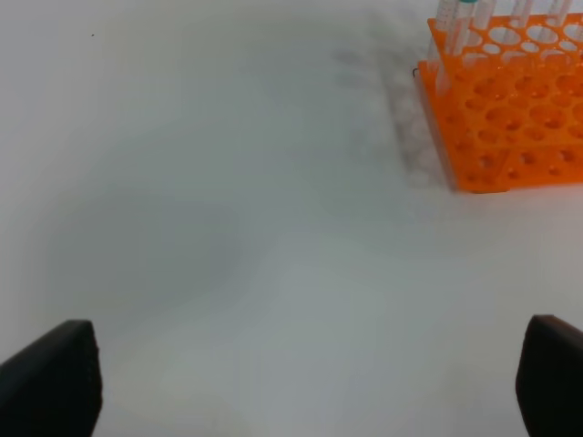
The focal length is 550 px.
Prompt: To get my fingers lined up with the rack at (510, 109), which way and how far do I move sideways?
Response: Right: 5.7in

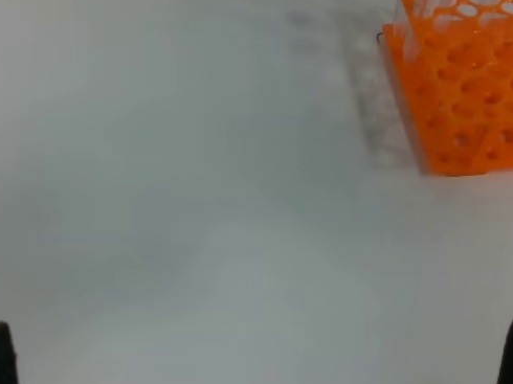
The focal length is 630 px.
Prompt: To get my fingers lined up with the rack at (489, 90), which way and how far do I move sideways?
Response: Right: 5.7in

